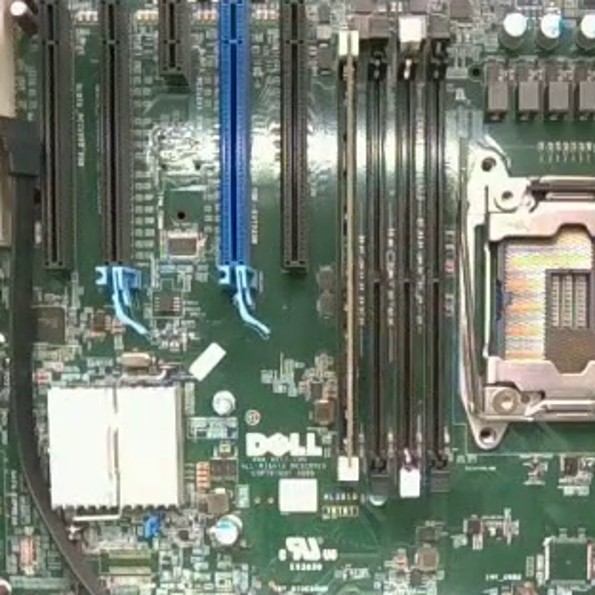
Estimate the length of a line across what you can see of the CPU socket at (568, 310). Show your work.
True size ≈ 8.4 cm
Edges: (568, 178), (568, 422)
Size in the image = 422 - 178 = 244 px
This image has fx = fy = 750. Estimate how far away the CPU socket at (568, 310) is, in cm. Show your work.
Distance = focal length * true size / size in the image = 750 * 8.4 / 244 = 25.8 cm
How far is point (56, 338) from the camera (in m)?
0.264
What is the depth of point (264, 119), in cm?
26.0
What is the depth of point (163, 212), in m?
0.262
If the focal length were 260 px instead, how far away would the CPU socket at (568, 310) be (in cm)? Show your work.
Distance = focal length * true size / size in the image = 260 * 8.4 / 244 = 9.0 cm
